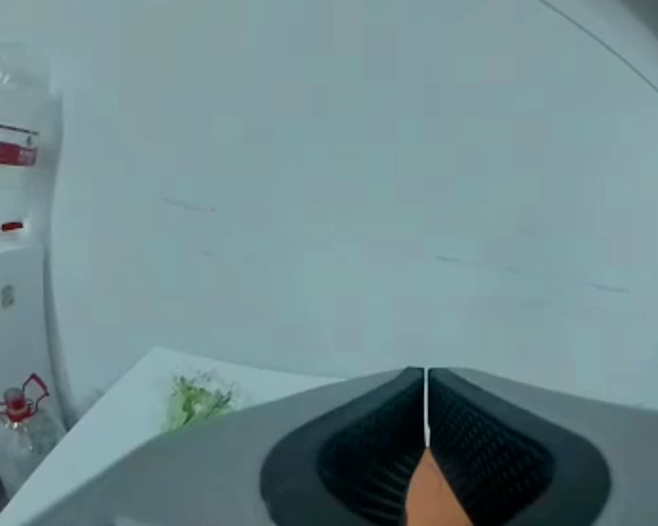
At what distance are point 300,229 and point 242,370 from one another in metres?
0.379

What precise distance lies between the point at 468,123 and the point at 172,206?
895mm

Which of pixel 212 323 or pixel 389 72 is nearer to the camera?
pixel 389 72

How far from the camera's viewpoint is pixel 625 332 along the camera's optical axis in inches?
34.90

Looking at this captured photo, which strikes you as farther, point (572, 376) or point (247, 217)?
point (572, 376)

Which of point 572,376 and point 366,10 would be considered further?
point 572,376

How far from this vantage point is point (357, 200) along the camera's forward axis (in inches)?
30.73

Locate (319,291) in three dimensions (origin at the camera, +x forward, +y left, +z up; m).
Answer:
(0.824, 0.027, -0.079)

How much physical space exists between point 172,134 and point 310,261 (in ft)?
1.702

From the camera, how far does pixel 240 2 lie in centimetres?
67.8

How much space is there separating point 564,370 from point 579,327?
0.204 meters

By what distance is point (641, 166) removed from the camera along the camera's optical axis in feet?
2.425

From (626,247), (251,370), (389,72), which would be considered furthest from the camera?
(626,247)

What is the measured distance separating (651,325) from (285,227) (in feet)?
6.123

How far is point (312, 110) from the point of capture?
0.739 metres

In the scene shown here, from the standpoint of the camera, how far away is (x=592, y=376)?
91.6 centimetres

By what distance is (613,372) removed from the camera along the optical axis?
0.923 metres

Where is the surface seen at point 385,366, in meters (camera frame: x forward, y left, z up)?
(0.862, -0.162, -0.326)

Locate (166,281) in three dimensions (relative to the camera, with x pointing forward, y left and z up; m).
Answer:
(0.821, 0.462, -0.058)

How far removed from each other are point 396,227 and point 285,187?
1.071ft

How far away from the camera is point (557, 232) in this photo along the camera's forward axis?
795 millimetres

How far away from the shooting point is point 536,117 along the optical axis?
72.4 cm

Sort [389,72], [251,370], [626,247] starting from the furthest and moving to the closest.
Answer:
[626,247] > [389,72] > [251,370]
